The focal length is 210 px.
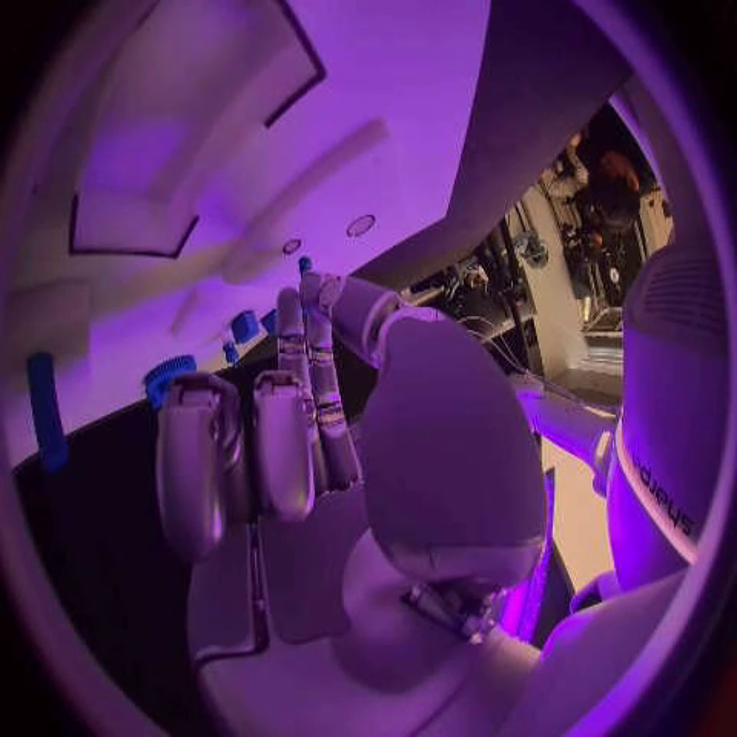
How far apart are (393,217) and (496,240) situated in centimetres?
46.6

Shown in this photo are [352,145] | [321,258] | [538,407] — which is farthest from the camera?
[538,407]

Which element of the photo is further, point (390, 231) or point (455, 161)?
point (390, 231)

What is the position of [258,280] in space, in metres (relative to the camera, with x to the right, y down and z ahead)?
(-0.073, -0.050, 0.131)

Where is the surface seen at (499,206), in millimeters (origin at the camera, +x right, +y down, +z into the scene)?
(206, -195, 235)

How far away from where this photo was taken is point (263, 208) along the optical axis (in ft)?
0.257

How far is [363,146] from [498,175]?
175 mm

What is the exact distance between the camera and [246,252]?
98 mm

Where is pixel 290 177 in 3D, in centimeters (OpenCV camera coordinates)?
(-3.1, -6.5, 7.1)

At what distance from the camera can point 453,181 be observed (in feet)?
0.449

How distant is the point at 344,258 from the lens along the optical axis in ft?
0.588

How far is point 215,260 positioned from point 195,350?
0.131 m

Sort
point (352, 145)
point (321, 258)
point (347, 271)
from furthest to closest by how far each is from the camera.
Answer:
point (347, 271), point (321, 258), point (352, 145)

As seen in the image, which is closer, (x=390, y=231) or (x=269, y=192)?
(x=269, y=192)

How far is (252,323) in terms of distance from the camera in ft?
0.533

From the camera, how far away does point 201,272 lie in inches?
3.50

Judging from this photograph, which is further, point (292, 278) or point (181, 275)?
point (292, 278)

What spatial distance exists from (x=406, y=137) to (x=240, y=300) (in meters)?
0.140

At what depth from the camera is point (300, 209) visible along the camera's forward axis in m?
0.090

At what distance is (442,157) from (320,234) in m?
0.089

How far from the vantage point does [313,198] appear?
0.089 meters

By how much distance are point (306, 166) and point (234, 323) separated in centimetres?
13.0

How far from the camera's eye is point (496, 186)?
0.171 m
